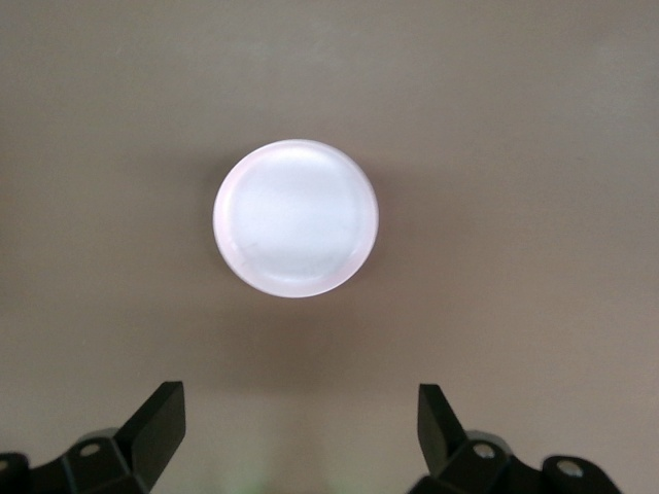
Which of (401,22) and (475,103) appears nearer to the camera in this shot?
(401,22)

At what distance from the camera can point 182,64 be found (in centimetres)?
41.0

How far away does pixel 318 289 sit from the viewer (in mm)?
487

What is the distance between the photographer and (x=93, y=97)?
1.356 feet

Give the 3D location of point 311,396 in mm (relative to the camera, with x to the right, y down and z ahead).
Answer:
(-29, 207, 556)

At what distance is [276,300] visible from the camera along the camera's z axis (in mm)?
505

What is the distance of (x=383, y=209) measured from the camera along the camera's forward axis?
0.478 metres

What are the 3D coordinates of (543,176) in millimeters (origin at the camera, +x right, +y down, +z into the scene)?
(256, -88, 480)

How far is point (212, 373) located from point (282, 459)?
0.591 feet

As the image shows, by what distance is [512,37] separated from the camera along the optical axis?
1.399 feet

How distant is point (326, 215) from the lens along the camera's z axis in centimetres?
47.2

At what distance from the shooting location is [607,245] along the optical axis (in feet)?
1.698

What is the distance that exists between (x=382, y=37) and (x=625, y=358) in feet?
1.848

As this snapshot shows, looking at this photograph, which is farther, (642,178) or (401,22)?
(642,178)

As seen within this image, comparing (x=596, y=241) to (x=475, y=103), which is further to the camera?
(x=596, y=241)

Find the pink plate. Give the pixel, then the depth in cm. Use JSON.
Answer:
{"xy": [296, 218], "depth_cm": 47.0}

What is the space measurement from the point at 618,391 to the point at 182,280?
0.651m

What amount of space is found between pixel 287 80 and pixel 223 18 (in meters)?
0.086
